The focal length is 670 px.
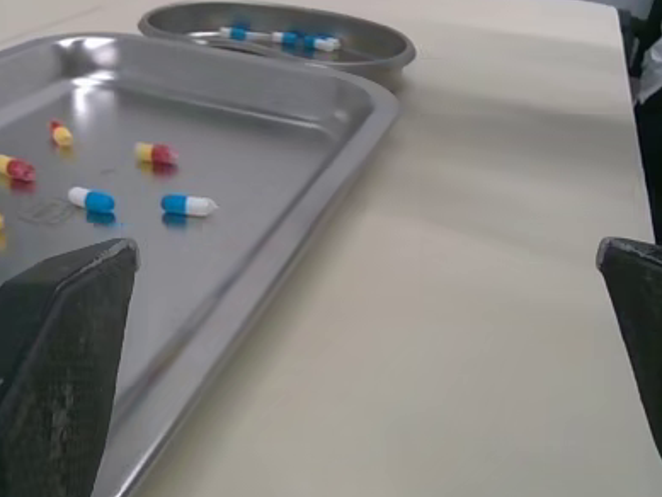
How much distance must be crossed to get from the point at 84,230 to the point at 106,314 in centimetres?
17.5

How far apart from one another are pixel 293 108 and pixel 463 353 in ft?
0.602

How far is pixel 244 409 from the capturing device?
0.182 m

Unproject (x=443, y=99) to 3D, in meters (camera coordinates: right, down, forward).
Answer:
(0.066, -0.087, 0.389)

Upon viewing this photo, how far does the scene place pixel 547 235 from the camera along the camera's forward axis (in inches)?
10.73

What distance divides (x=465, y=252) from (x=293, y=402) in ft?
0.332

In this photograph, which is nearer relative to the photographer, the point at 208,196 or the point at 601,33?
the point at 208,196

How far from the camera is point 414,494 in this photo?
6.53 inches

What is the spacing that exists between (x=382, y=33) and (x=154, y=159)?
0.203 meters

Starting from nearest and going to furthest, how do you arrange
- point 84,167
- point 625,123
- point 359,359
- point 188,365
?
point 188,365 → point 359,359 → point 84,167 → point 625,123

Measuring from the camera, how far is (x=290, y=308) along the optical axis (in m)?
0.220

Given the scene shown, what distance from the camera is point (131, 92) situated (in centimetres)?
36.7

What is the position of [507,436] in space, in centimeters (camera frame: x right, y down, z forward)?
(4.7, 5.0, 18.4)

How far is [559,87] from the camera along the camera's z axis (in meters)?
0.429

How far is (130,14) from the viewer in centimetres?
49.4

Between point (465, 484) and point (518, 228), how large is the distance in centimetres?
13.1

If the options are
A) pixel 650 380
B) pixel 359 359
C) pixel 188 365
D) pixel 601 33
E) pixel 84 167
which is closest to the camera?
pixel 650 380

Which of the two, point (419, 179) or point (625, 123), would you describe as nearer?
point (419, 179)

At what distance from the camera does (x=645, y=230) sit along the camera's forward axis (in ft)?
0.929

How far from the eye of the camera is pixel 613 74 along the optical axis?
0.499 m

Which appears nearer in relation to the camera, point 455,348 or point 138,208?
point 455,348

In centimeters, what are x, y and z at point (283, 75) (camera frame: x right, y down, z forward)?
(-2.5, -9.2, 35.0)

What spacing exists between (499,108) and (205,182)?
7.43 inches
